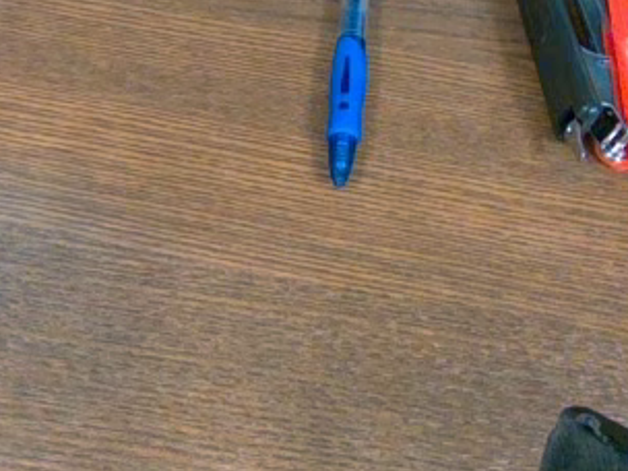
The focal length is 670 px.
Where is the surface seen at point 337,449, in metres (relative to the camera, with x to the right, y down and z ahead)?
(0.006, 0.057, 0.184)

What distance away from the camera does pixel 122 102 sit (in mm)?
219

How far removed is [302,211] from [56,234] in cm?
7.6

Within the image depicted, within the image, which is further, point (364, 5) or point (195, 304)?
point (364, 5)

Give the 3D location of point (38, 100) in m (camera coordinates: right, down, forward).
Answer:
(-0.093, -0.045, 0.214)

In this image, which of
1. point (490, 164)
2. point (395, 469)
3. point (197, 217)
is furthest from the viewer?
point (490, 164)

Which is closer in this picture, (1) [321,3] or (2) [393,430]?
(2) [393,430]

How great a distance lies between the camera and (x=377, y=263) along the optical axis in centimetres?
20.9

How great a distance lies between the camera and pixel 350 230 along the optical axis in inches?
8.37

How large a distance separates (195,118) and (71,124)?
4.1 cm

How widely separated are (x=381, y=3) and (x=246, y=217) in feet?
0.347

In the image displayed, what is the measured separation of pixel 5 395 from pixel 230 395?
6.1 centimetres

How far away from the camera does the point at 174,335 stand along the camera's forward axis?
18.9cm

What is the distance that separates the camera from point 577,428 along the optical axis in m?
0.094

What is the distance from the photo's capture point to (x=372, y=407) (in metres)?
0.190

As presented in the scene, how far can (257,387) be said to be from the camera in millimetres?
187

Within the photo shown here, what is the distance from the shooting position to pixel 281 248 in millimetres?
206

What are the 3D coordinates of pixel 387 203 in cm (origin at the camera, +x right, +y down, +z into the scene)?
(2.3, -1.0, 21.9)

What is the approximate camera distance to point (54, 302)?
187 millimetres

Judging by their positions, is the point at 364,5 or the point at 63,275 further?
the point at 364,5

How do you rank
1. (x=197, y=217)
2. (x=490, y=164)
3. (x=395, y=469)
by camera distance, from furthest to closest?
(x=490, y=164)
(x=197, y=217)
(x=395, y=469)

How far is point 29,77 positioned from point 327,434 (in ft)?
0.494

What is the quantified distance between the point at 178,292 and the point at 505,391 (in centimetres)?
9.7
